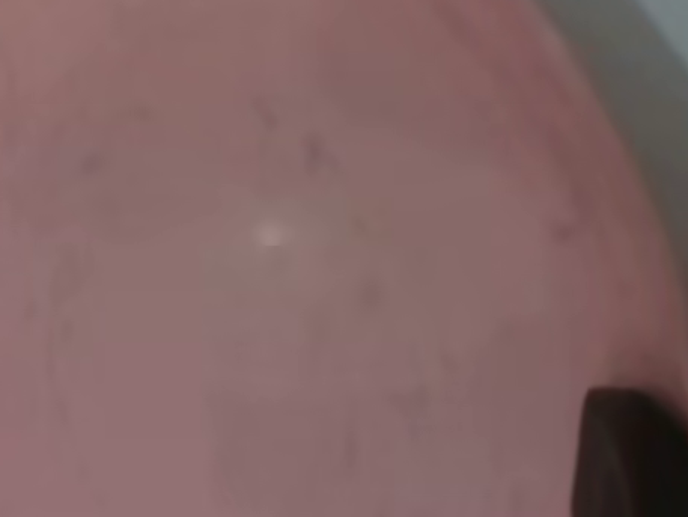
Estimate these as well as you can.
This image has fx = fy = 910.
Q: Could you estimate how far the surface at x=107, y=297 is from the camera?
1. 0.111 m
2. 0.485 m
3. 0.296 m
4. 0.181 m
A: 4.
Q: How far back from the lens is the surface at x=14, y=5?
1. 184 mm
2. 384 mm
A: 1.
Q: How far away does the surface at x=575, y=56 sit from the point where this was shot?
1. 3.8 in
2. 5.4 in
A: 2.
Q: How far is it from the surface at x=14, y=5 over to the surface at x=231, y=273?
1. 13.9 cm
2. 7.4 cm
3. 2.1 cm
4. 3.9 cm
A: 2.
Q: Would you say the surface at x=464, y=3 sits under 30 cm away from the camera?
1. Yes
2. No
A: 1.
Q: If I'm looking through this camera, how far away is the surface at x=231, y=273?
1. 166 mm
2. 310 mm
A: 1.
